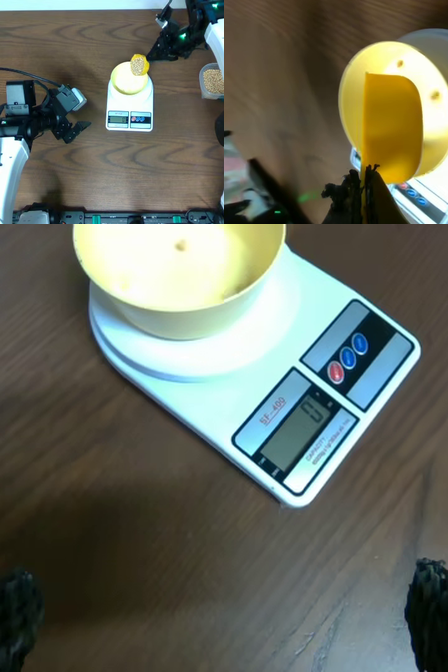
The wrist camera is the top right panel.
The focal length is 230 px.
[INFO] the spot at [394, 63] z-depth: 0.197 m.
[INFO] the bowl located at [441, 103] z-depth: 0.158 m.
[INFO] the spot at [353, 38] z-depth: 0.312 m.
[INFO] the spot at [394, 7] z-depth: 0.256 m.
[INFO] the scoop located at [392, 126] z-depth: 0.107 m.
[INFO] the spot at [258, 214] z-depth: 0.596 m.
